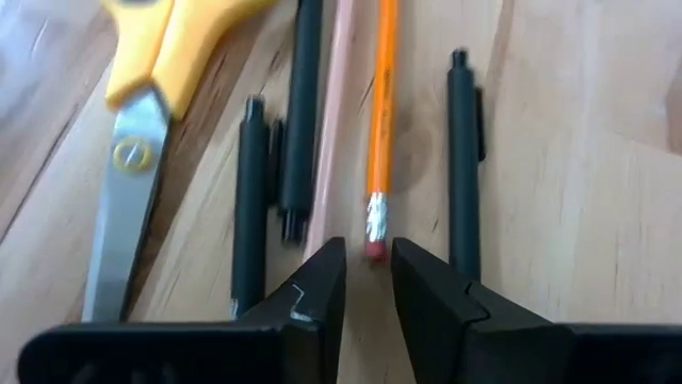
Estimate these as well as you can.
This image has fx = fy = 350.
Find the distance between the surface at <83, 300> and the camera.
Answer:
10.1cm
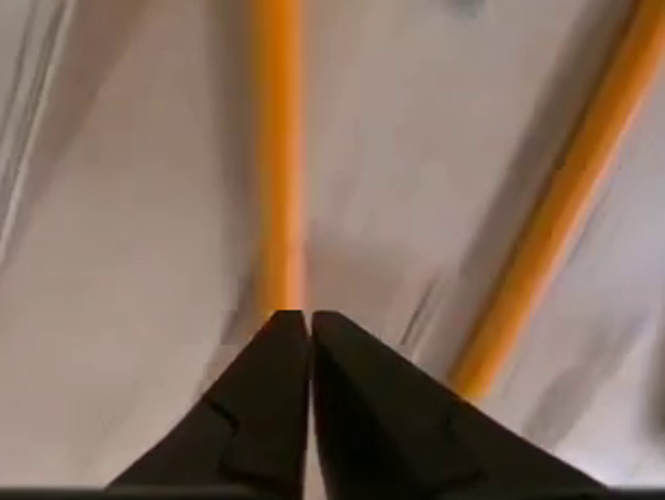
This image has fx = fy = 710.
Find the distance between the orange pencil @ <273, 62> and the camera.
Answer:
11.0cm
